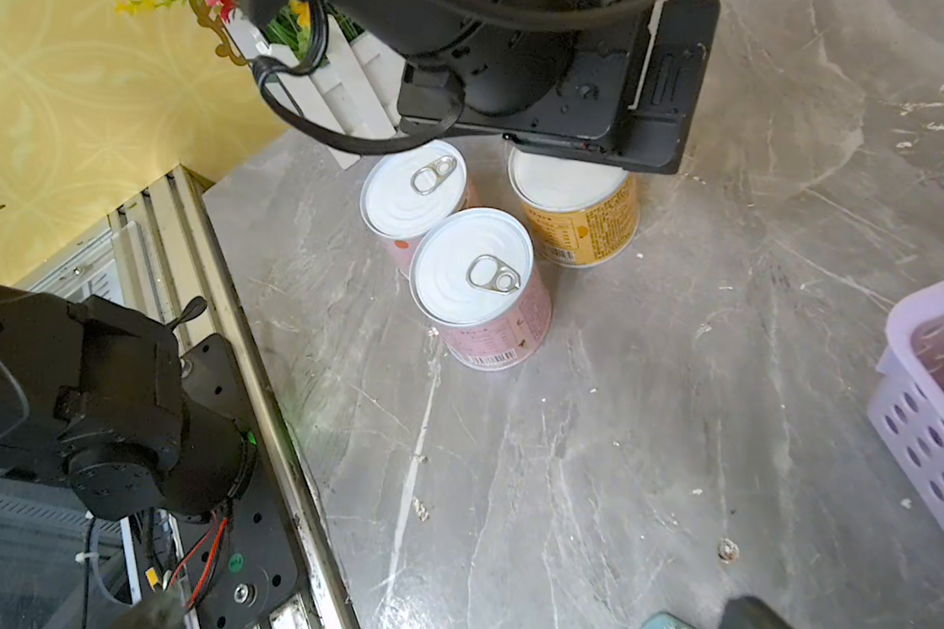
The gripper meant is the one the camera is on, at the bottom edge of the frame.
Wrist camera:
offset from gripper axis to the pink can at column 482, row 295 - 2.3 centimeters to the right, 5.3 centimeters down
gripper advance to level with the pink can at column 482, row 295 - 22.7 centimeters
